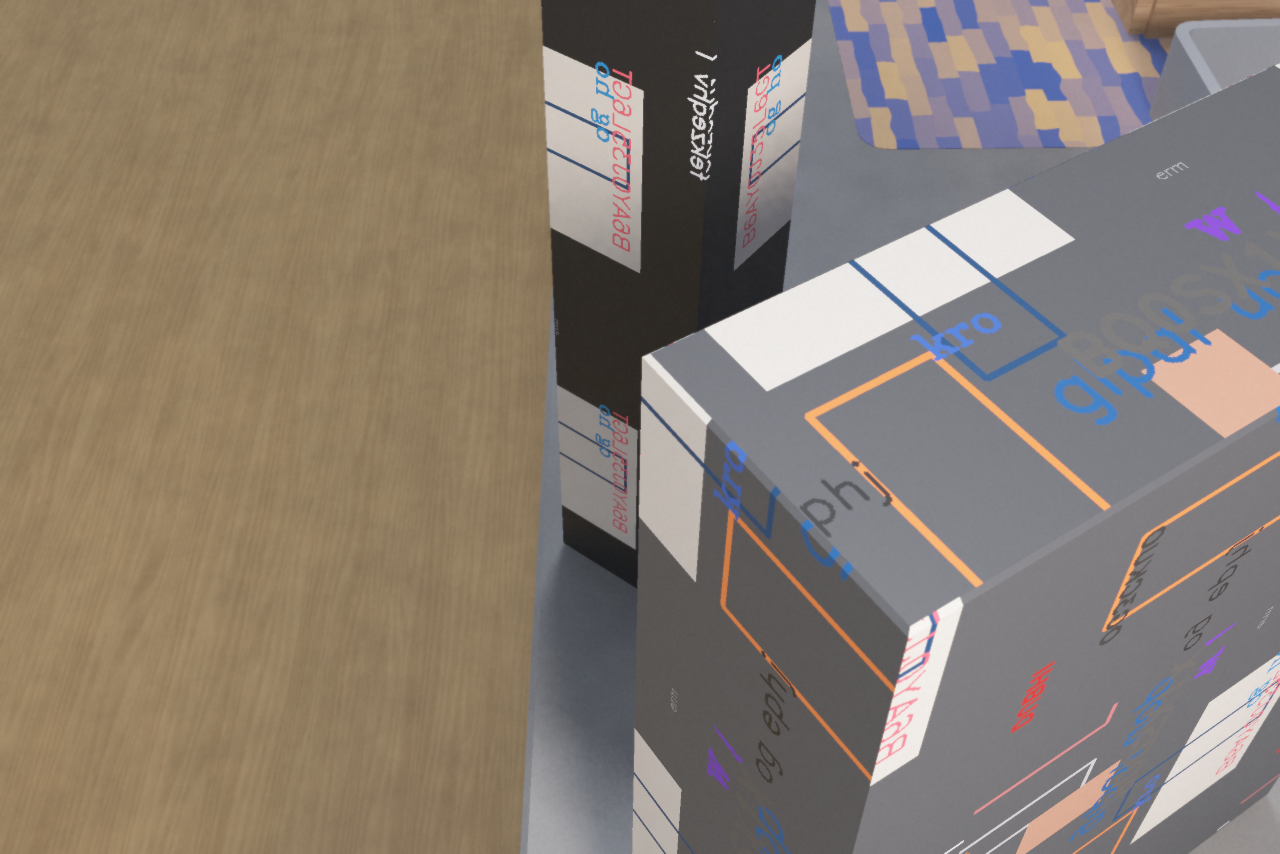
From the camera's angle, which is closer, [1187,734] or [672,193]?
[1187,734]

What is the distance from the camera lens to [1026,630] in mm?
196

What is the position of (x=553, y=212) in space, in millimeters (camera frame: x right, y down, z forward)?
(-21, -52, 351)

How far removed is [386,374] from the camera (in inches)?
71.70

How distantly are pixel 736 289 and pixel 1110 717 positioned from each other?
143mm

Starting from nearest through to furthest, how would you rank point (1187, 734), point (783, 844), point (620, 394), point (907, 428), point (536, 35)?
point (907, 428) < point (783, 844) < point (1187, 734) < point (620, 394) < point (536, 35)

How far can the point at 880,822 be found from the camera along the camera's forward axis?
213 millimetres

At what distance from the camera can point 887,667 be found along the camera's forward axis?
0.181 meters

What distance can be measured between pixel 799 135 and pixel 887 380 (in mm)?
151

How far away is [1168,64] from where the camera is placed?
583 millimetres

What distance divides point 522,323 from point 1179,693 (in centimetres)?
165.1

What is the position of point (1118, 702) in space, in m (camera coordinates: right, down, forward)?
(0.081, 0.047, 0.246)

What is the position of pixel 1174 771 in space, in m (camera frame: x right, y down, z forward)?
(0.113, 0.073, 0.306)

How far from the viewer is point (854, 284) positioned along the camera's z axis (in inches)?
8.48

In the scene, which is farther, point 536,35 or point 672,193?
point 536,35

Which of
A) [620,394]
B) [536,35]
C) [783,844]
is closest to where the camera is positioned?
[783,844]

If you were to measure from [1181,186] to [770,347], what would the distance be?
0.078m

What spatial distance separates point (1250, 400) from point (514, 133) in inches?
79.99

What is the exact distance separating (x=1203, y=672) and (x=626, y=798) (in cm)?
17.1

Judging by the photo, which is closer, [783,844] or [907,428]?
[907,428]

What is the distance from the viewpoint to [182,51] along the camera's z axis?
2.302 meters

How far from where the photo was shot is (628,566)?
0.430m

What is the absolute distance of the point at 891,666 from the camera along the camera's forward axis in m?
0.180
